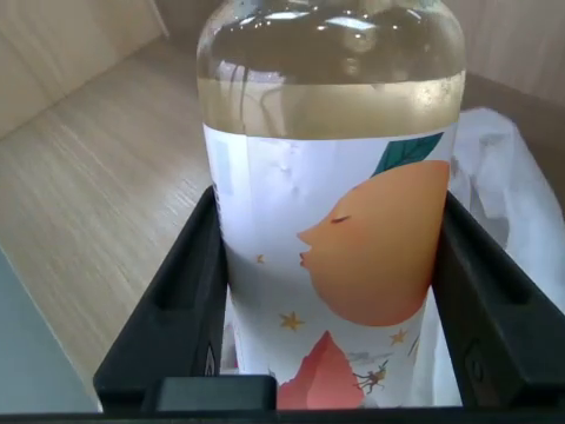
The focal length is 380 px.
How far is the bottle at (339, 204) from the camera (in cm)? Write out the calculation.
Actual size ≈ 5.3 cm
Edge pixels: (219, 204), (443, 204)
Apparent size = 443 - 219 = 224 px
Distance = focal length * actual size / apparent size = 380 * 5.3 / 224 = 9.0 cm
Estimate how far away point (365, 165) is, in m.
0.077
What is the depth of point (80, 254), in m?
0.360
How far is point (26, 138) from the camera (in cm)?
48.0
